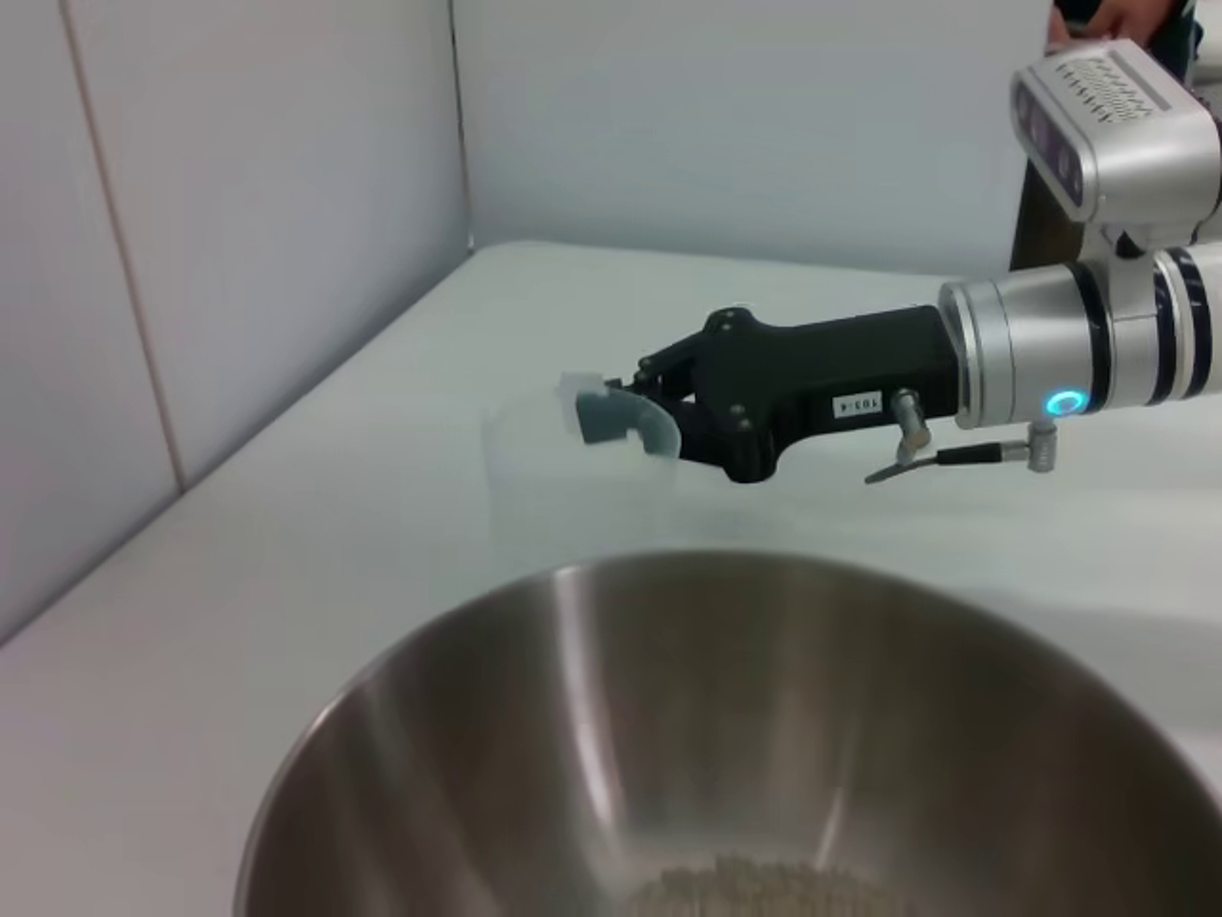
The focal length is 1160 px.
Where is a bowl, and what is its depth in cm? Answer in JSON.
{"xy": [663, 734], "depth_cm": 35.8}
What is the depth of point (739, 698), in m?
0.356
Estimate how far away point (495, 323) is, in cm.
72.0
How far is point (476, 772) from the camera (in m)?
0.328
